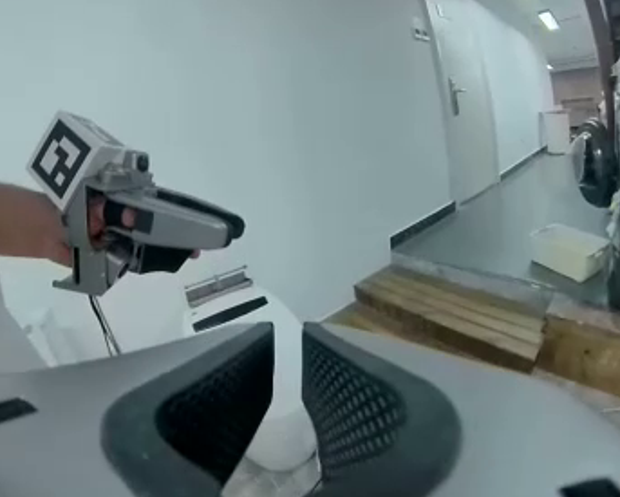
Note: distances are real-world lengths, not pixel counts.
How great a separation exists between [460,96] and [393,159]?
1.234m

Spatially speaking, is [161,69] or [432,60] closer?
[161,69]

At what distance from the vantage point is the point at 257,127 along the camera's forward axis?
1.156 metres

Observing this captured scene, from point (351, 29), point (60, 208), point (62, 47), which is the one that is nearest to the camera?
point (60, 208)

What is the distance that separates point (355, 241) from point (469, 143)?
1.695m

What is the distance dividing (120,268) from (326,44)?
1.566 meters

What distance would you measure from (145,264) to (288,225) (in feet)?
3.683

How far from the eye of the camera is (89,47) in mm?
674

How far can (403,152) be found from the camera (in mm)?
1760

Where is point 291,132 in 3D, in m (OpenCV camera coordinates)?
(-0.085, -0.569, 1.258)

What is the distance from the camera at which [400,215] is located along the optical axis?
1852 millimetres

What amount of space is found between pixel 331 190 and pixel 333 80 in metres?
0.627

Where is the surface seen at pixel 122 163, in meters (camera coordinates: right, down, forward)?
(-0.174, -0.073, 0.209)

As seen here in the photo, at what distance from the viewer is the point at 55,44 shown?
23.33 inches

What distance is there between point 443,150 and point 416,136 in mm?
415

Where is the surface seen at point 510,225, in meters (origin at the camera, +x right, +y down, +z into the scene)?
(1.489, -0.115, 1.803)

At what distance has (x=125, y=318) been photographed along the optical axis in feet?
3.293

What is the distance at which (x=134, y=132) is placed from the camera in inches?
34.51

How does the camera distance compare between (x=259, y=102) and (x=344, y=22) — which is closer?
(x=259, y=102)

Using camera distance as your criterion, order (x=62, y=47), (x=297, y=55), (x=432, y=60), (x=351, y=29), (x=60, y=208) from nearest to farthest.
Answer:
(x=60, y=208) < (x=62, y=47) < (x=297, y=55) < (x=351, y=29) < (x=432, y=60)

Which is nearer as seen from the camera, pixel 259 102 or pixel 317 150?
pixel 259 102

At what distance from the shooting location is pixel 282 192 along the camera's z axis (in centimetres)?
130.6

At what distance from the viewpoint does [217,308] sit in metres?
1.068
